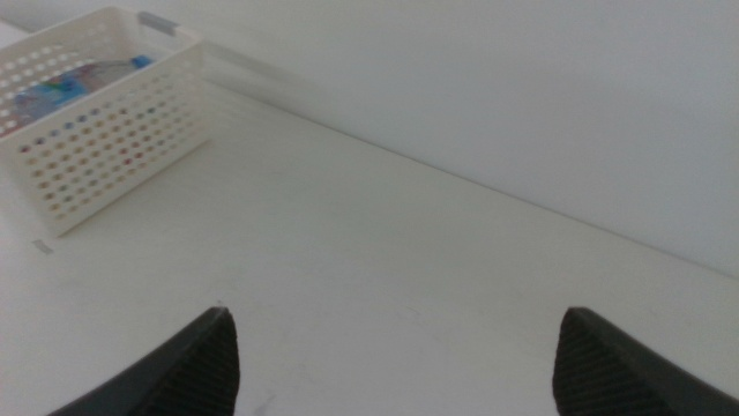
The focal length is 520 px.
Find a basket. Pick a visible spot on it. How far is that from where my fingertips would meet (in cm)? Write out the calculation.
Where the fingertips would meet: at (394, 351), depth ~ 11.9 cm
Basket: at (110, 132), depth ~ 56.8 cm
Ahead = object depth - fingertip depth = 56.8 - 11.9 = 44.9 cm
Right of the fingertips ~ -28.0 cm
Down from the fingertips ~ -11.7 cm
Straight-line distance = sqrt(ahead**2 + right**2 + down**2) = sqrt(44.9**2 + (-28.0)**2 + (-11.7)**2) = 54.2 cm
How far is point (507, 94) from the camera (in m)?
0.556
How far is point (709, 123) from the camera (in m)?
0.464
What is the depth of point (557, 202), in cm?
61.0
